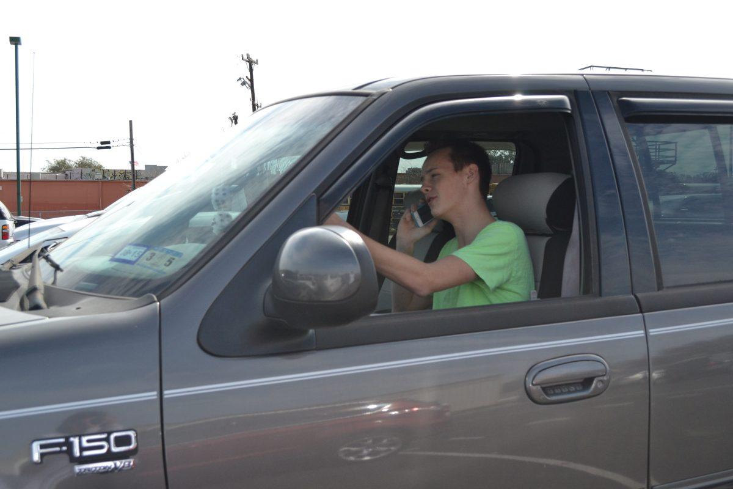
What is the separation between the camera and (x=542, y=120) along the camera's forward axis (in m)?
3.10

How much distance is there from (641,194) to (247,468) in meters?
1.36

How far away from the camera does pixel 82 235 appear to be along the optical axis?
2350 millimetres

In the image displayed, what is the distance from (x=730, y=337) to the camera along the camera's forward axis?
7.12 ft

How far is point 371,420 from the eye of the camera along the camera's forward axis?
172 centimetres

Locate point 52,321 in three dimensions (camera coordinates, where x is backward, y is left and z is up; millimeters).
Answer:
(-1672, 700, -172)

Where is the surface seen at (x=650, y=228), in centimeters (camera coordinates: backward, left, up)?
(-218, -82, 5)

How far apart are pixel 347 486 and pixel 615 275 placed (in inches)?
38.2

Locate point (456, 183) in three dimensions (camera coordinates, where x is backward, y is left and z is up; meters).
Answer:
(-2.88, -0.35, 0.23)

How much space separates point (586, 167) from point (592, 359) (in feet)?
1.82

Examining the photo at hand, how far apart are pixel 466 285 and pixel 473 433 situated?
2.88 feet

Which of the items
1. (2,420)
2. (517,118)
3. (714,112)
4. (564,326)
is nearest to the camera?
(2,420)

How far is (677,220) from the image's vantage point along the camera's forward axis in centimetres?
232

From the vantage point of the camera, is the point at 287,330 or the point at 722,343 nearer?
the point at 287,330

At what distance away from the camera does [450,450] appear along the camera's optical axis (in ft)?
5.87

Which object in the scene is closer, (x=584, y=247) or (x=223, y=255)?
(x=223, y=255)

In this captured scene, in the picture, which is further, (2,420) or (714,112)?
(714,112)

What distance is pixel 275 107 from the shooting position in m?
2.50

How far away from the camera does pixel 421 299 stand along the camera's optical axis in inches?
119

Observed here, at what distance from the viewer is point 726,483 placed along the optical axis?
2.14m

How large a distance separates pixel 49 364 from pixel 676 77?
2043mm

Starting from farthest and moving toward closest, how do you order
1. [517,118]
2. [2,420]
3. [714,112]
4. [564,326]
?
[517,118], [714,112], [564,326], [2,420]

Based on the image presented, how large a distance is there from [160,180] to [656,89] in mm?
1620
